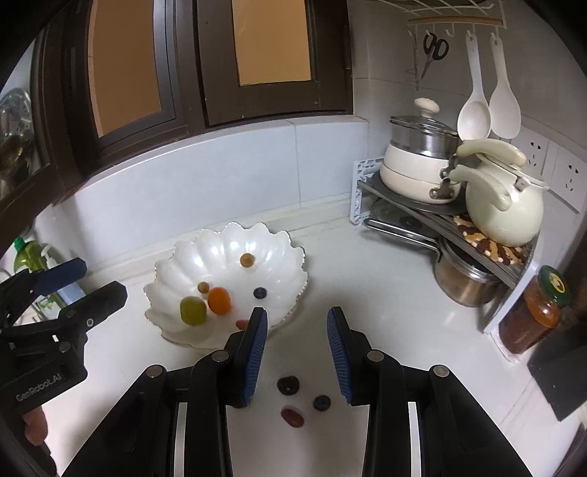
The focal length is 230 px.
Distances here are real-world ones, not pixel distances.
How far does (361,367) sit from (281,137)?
1.454 feet

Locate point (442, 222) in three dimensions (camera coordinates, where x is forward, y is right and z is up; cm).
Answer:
(32.2, 24.4, 5.1)

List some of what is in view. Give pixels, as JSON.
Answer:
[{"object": "red oval fruit", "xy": [241, 324]}]

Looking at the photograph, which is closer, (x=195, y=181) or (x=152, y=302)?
(x=152, y=302)

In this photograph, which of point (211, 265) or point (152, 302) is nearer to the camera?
point (152, 302)

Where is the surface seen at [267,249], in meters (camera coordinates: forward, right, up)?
(0.436, -0.057, 0.005)

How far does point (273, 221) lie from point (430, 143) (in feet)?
1.213

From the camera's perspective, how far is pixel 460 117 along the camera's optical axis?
263 millimetres

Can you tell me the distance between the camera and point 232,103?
0.390 m

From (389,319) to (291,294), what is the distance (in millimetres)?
167

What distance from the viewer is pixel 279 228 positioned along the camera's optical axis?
529 mm

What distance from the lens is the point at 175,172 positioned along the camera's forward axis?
37.8 centimetres

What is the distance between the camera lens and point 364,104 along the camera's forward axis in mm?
440

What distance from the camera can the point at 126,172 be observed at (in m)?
0.332

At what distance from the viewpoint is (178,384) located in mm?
64

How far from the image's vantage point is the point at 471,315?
315mm

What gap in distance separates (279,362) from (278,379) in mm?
27

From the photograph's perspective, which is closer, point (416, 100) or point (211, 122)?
point (416, 100)
